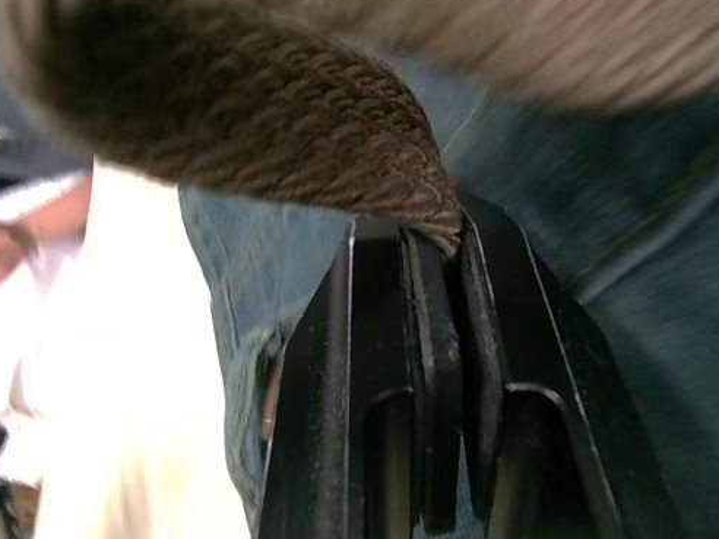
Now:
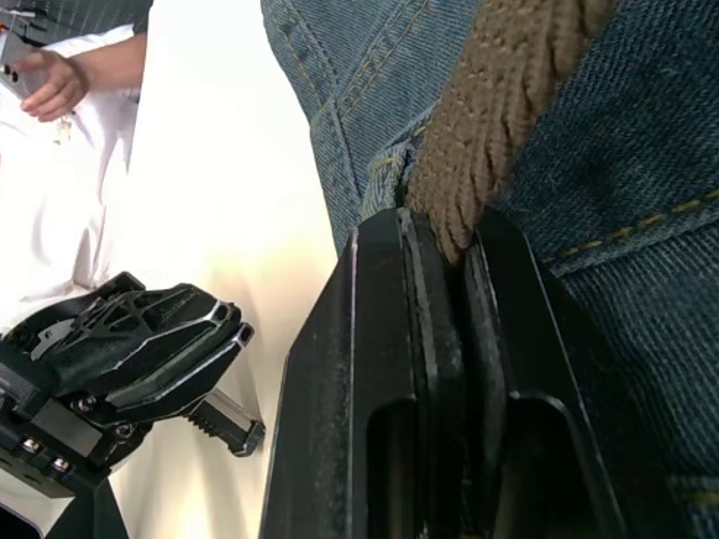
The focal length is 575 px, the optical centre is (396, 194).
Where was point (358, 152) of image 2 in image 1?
[241, 325]
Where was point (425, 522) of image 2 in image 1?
on the gripper
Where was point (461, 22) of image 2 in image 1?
[300, 236]
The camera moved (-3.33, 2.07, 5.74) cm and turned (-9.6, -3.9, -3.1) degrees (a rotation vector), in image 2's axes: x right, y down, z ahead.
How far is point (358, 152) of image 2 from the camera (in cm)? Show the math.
In image 1: (241, 325)
Lens distortion: small
Without the rotation = (241, 325) rotated by (9.6, 3.9, 3.1) degrees = (281, 218)
Parallax in x = 281 - 358 = -77 px
Pixels from centre = 281 - 396 = -115 px
Depth = (focal length * move right - pixels from centre * move ahead) / parallax = (575 * (-3.33) - (-115) * 5.74) / (-77) = (-1914.75 - (-660.1)) / (-77) = -1254.65 / (-77) = 16.3 cm
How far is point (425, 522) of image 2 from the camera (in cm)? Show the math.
In image 1: it moves with the camera, so can't triangulate
Depth ~ 6.2 cm
